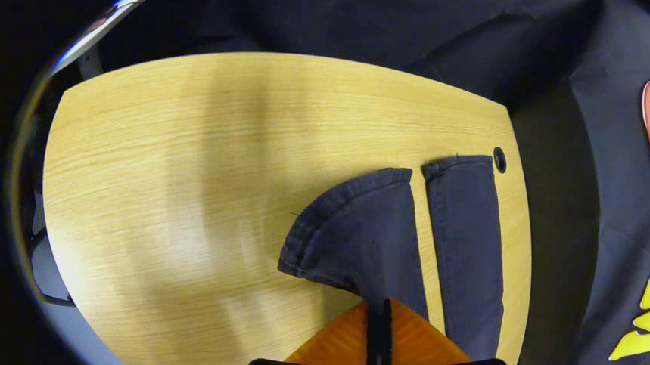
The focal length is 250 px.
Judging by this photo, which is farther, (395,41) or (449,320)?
(395,41)

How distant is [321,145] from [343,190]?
2.02 inches

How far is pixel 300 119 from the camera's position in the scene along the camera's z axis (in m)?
0.214

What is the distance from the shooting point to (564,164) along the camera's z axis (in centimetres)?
32.5

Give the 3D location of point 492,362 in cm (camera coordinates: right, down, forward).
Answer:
(5.4, 7.2, 4.6)

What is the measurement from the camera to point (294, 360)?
0.074 m

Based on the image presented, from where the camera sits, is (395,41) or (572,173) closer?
(572,173)

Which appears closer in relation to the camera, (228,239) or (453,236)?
(228,239)

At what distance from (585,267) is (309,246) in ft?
1.914

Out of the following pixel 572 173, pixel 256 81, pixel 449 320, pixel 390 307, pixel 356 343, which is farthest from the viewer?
pixel 572 173

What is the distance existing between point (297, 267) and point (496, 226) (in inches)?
12.94

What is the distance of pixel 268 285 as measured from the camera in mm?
178

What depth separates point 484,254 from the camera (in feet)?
0.962

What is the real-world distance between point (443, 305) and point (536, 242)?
1.185ft

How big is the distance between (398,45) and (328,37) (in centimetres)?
17.8

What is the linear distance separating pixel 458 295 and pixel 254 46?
0.702 metres

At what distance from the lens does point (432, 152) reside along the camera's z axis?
0.927ft

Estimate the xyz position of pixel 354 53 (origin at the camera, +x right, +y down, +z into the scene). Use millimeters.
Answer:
(52, -385, 549)

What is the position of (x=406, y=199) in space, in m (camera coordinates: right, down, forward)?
(0.087, 0.021, 0.246)

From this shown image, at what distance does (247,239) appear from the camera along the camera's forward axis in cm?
18.0

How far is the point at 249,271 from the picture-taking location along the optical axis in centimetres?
17.4

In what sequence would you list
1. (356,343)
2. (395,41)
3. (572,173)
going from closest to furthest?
(356,343) < (572,173) < (395,41)

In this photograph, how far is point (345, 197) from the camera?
8.22 inches
